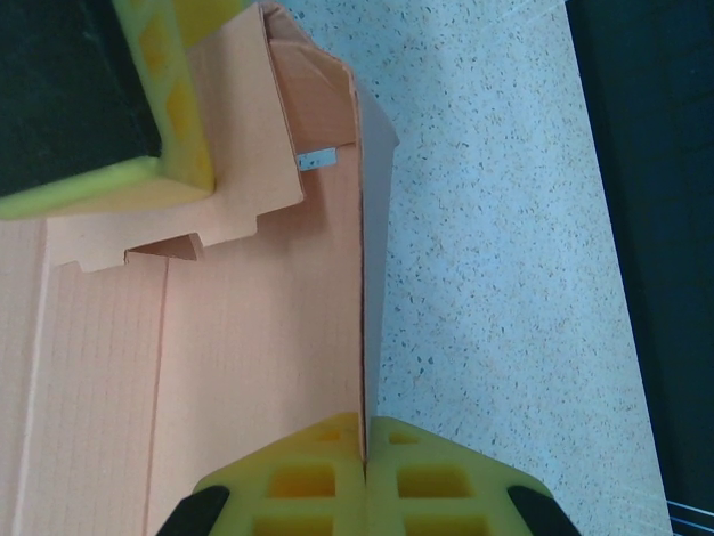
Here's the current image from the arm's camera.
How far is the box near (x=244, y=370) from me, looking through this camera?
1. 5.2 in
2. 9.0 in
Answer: 1.
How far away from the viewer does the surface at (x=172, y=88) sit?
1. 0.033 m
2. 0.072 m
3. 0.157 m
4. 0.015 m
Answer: 2.
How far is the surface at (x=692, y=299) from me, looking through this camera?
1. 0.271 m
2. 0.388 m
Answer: 2.
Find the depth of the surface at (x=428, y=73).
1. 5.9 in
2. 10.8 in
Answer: 2.
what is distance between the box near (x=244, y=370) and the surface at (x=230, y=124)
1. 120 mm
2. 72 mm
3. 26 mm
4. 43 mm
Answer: 2.
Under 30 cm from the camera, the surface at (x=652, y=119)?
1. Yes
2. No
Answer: 2.
